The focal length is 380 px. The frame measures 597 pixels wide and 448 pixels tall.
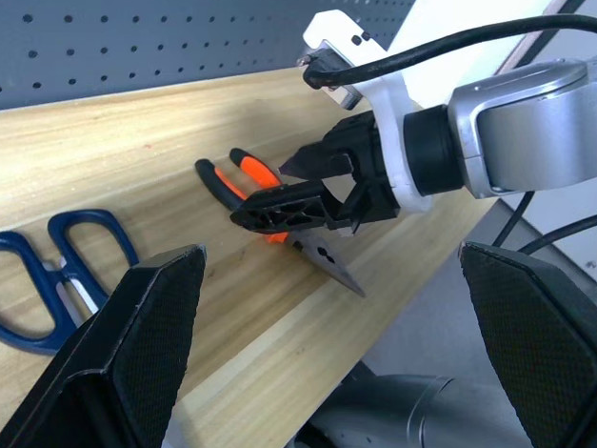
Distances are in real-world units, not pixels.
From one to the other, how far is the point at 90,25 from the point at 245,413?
0.303 m

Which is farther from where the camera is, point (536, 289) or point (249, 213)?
point (249, 213)

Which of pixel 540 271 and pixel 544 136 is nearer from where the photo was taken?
pixel 540 271

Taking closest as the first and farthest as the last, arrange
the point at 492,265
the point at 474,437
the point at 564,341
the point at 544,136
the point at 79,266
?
the point at 564,341
the point at 492,265
the point at 544,136
the point at 79,266
the point at 474,437

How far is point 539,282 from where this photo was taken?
0.074 metres

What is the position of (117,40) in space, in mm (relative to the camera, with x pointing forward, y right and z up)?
(314, -152, 155)

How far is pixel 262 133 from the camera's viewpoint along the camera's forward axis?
0.367m

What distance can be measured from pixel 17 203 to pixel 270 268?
165 millimetres

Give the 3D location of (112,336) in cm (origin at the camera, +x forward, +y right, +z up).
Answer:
(6.3, -3.1, -1.9)

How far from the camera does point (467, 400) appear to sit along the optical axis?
1.071 ft

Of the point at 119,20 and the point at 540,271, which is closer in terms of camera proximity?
the point at 540,271

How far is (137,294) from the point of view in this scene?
0.072m

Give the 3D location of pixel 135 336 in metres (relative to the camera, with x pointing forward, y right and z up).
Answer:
(0.065, -0.028, -0.019)

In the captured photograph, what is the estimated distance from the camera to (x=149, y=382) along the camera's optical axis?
69 millimetres

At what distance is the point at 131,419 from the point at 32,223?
213mm

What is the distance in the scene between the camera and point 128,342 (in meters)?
0.063

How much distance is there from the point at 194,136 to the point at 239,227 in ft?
0.330

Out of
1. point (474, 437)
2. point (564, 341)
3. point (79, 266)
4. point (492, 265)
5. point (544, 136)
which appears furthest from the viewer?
point (474, 437)

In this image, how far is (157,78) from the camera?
369mm

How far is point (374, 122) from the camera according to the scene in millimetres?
207

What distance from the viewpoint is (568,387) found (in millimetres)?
63

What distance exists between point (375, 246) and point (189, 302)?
0.258 metres

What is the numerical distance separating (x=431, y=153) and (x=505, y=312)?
0.125 metres
